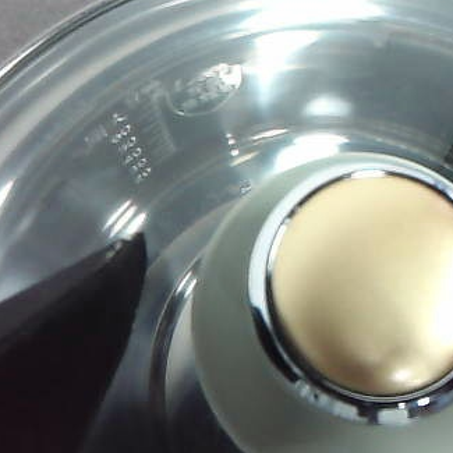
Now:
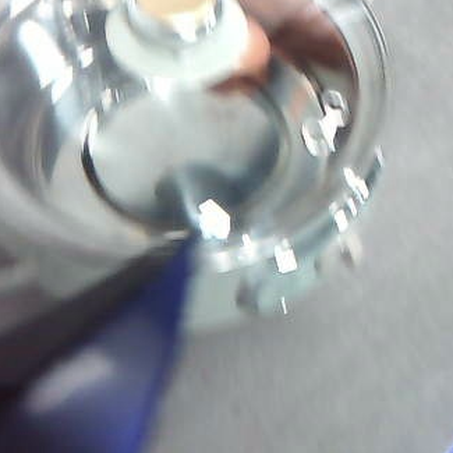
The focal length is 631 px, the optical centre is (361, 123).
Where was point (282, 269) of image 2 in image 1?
out of view
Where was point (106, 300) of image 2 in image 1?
on the gripper
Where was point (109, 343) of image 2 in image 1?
on the gripper
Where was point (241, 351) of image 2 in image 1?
out of view
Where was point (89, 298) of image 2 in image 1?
on the gripper
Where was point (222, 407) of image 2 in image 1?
out of view
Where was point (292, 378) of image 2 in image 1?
out of view
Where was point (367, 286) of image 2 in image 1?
out of view
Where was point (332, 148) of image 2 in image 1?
out of view
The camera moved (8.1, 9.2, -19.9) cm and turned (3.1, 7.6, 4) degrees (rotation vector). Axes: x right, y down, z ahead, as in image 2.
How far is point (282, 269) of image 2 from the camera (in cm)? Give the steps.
Match in image 1: out of view, so can't triangulate
Depth by eye ≈ 34.3 cm
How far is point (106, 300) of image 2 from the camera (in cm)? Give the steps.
Match in image 1: it moves with the camera, so can't triangulate
Depth by eye ≈ 9.8 cm
